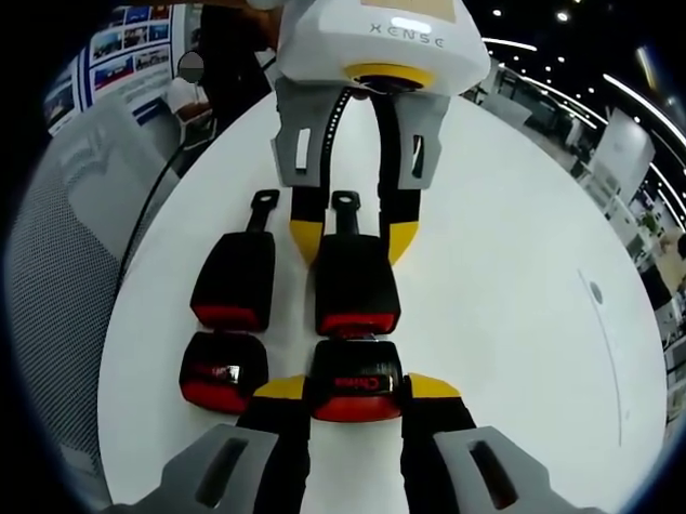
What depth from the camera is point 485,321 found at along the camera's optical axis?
163mm

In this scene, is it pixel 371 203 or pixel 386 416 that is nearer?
pixel 386 416

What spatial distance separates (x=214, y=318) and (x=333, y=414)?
0.096m

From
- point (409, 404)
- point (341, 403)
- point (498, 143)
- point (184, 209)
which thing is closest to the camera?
point (409, 404)

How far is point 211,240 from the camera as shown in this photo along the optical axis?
197 millimetres

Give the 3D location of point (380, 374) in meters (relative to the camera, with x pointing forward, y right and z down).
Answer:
(0.108, 0.019, 0.062)

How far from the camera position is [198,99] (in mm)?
991

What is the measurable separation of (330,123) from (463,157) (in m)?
0.370

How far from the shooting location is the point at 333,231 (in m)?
0.211

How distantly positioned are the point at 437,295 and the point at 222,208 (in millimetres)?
235

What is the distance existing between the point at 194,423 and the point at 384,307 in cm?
15.5

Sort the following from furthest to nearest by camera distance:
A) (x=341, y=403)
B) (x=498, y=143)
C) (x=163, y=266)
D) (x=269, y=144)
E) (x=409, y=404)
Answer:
(x=498, y=143)
(x=269, y=144)
(x=163, y=266)
(x=341, y=403)
(x=409, y=404)

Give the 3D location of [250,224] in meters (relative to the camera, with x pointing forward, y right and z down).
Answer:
(0.204, -0.088, -0.031)

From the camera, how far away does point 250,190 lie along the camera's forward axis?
24.7cm

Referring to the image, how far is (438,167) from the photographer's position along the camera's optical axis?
12.63 inches

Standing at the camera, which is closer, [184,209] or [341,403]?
[341,403]

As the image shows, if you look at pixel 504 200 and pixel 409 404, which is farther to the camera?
pixel 504 200

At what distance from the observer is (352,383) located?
10.4 centimetres

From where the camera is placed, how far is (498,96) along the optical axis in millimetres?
995

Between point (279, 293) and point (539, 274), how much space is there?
0.288 meters

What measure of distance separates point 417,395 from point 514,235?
26.6 centimetres

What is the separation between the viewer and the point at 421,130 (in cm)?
11.6

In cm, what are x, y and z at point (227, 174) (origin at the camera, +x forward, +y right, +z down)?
(27.0, -15.7, -11.3)
